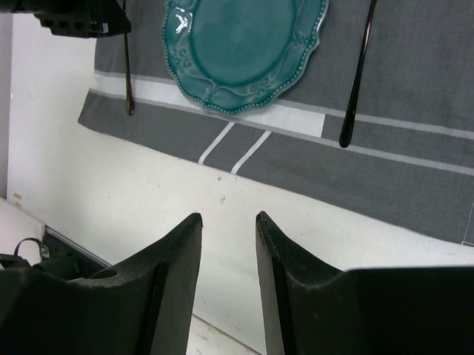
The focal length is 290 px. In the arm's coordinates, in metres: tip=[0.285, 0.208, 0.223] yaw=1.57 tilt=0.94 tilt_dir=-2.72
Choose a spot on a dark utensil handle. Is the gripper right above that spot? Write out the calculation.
Dark utensil handle: at (348, 126)
Going straight down, the gripper lands at: (319, 189)
Offset right in the image ≈ 0.029 m
Offset up in the image ≈ 0.066 m
Image right, in the arm's axes = (cos(yaw), sin(yaw)) = (cos(1.57), sin(1.57)) = (0.001, 1.000)
Image up, in the arm's axes = (-sin(yaw), cos(yaw)) = (-1.000, 0.001)
Move = offset right · image right + offset up · image up = 0.029 · (0.001, 1.000) + 0.066 · (-1.000, 0.001) = (-0.066, 0.029) m
Goal = tip + move = (0.285, 0.208) + (-0.066, 0.029) = (0.219, 0.237) m
Distance to move = √((-0.066)² + 0.029²) = 0.072 m
Lined up (within 0.02 m)? 0.072 ≥ 0.02, so no
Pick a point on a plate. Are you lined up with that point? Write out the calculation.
Plate: at (235, 53)
Going straight down, the gripper lands at: (319, 189)
Offset right in the image ≈ -0.094 m
Offset up in the image ≈ 0.158 m
Image right, in the arm's axes = (cos(yaw), sin(yaw)) = (cos(1.57), sin(1.57)) = (0.001, 1.000)
Image up, in the arm's axes = (-sin(yaw), cos(yaw)) = (-1.000, 0.001)
Move = offset right · image right + offset up · image up = -0.094 · (0.001, 1.000) + 0.158 · (-1.000, 0.001) = (-0.158, -0.094) m
Goal = tip + move = (0.285, 0.208) + (-0.158, -0.094) = (0.127, 0.114) m
Distance to move = √((-0.158)² + (-0.094)²) = 0.184 m
Lined up (within 0.02 m)? 0.184 ≥ 0.02, so no
